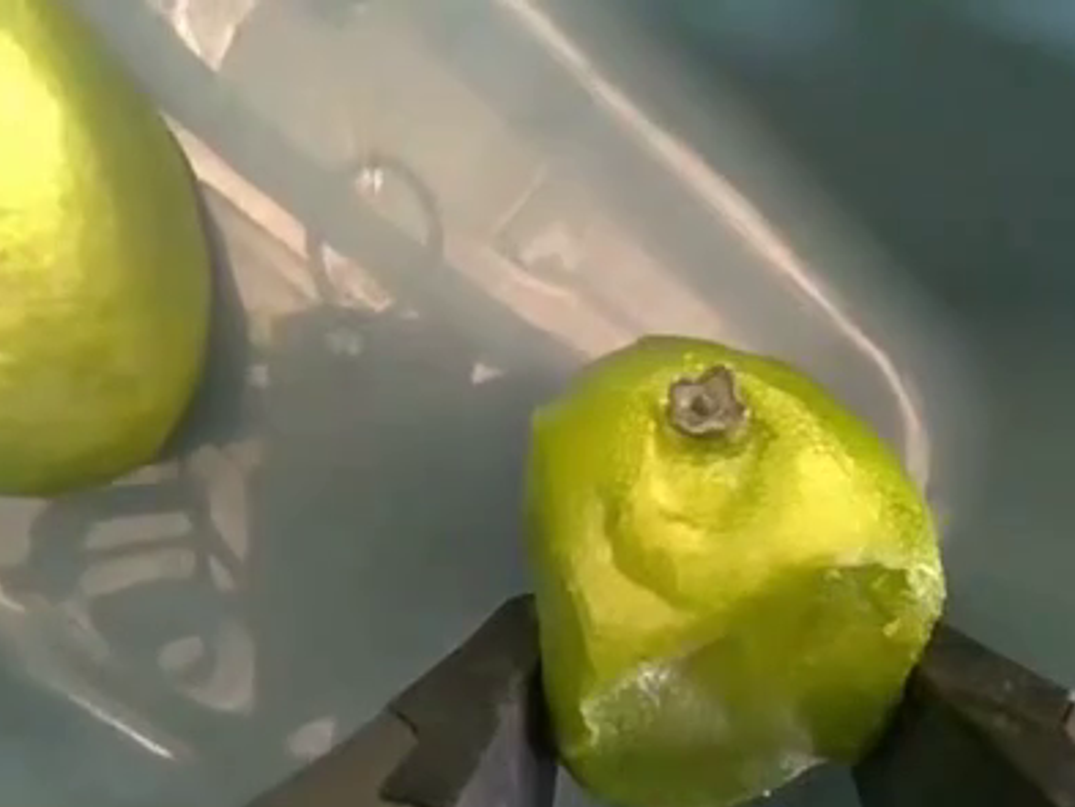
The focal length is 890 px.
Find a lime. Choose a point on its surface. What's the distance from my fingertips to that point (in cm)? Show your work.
Where the fingertips would meet: at (679, 644), depth: about 10.9 cm
Lime: at (731, 523), depth: about 7.8 cm
Ahead = object depth - fingertip depth = 7.8 - 10.9 = -3.1 cm
Right of the fingertips: about 0.2 cm
Down from the fingertips: about -1.6 cm
Distance = sqrt(ahead^2 + right^2 + down^2) = sqrt((-3.1)^2 + 0.2^2 + (-1.6)^2) = 3.5 cm
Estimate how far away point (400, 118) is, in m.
0.113
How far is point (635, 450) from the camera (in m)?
0.080
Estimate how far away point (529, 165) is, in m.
0.117
